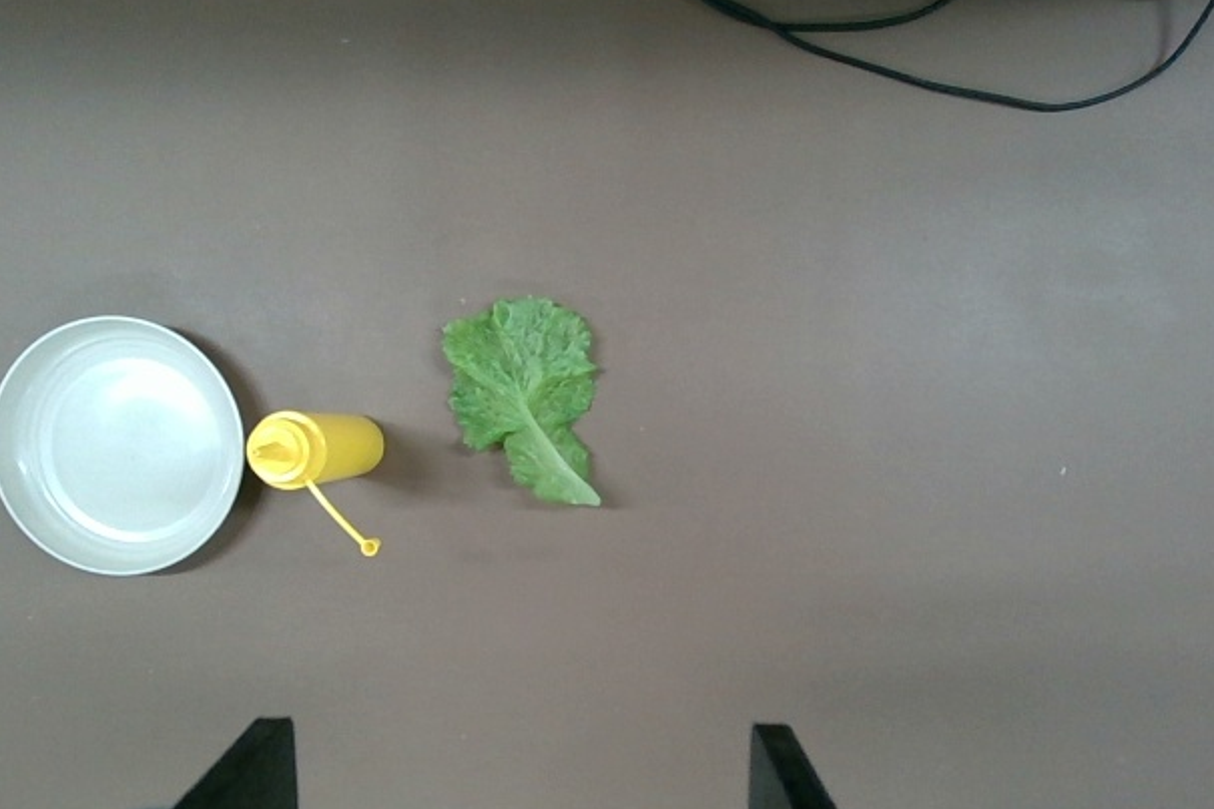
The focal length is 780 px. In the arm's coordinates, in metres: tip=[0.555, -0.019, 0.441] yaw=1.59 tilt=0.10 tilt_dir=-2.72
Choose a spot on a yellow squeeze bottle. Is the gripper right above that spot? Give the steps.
Yellow squeeze bottle: at (297, 450)
Where the gripper would land: (584, 521)
Offset right in the image: about -0.148 m
Offset up in the image: about 0.059 m
Image right, in the arm's axes = (cos(yaw), sin(yaw)) = (cos(1.59), sin(1.59)) = (-0.019, 1.000)
Image up, in the arm's axes = (-sin(yaw), cos(yaw)) = (-1.000, -0.019)
Move = offset right * image right + offset up * image up = -0.148 * (-0.019, 1.000) + 0.059 * (-1.000, -0.019) = (-0.056, -0.149) m
Target = tip + move = (0.555, -0.019) + (-0.056, -0.149) = (0.499, -0.168) m
Distance to move = sqrt((-0.056)^2 + (-0.149)^2) = 0.159 m
Lined up (within 0.02 m)? 0.159 >= 0.02, so no
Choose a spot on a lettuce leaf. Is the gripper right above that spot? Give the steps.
Lettuce leaf: at (524, 370)
Where the gripper would land: (584, 521)
Offset right in the image: about -0.043 m
Offset up in the image: about 0.115 m
Image right, in the arm's axes = (cos(yaw), sin(yaw)) = (cos(1.59), sin(1.59)) = (-0.019, 1.000)
Image up, in the arm's axes = (-sin(yaw), cos(yaw)) = (-1.000, -0.019)
Move = offset right * image right + offset up * image up = -0.043 * (-0.019, 1.000) + 0.115 * (-1.000, -0.019) = (-0.114, -0.045) m
Target = tip + move = (0.555, -0.019) + (-0.114, -0.045) = (0.441, -0.064) m
Distance to move = sqrt((-0.114)^2 + (-0.045)^2) = 0.123 m
Lined up (within 0.02 m)? 0.123 >= 0.02, so no
